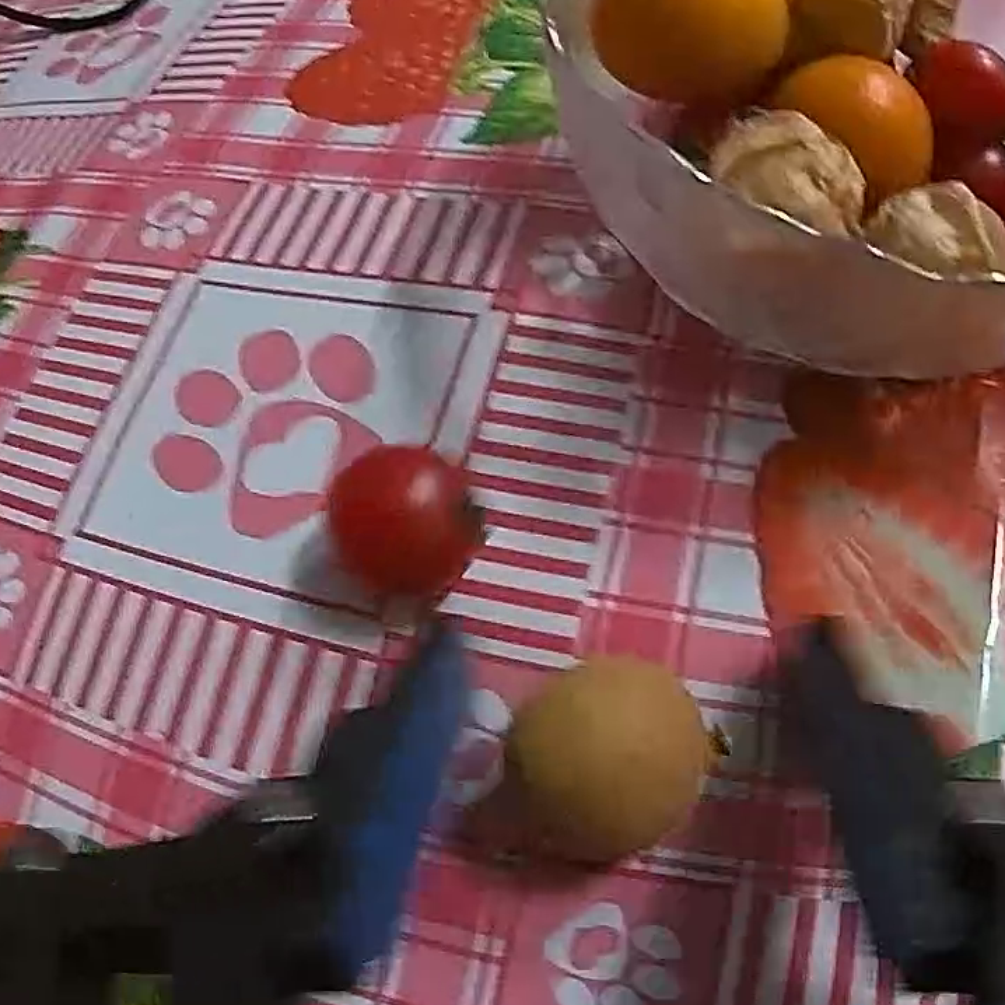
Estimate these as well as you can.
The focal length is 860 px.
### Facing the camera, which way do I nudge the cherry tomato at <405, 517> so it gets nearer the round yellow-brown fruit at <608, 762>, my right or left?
left

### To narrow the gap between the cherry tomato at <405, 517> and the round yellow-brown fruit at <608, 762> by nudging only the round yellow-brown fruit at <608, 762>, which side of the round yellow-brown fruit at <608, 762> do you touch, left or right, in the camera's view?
right

